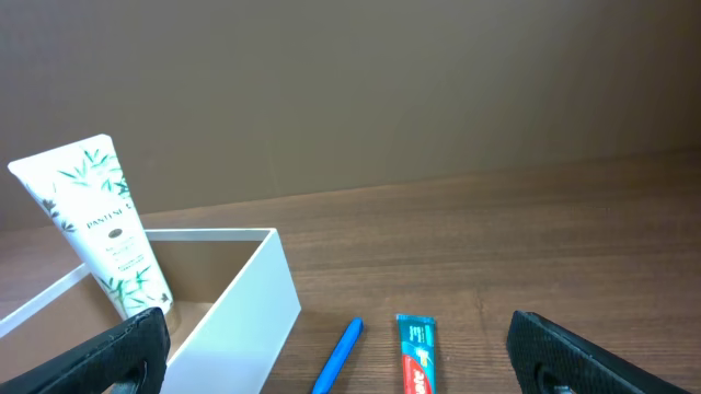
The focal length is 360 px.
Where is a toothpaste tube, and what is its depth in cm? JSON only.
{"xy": [417, 326], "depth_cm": 31.7}
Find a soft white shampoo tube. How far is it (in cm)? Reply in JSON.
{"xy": [71, 176], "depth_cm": 29.6}
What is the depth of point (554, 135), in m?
0.56
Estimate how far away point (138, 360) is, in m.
0.08
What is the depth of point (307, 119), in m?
0.58
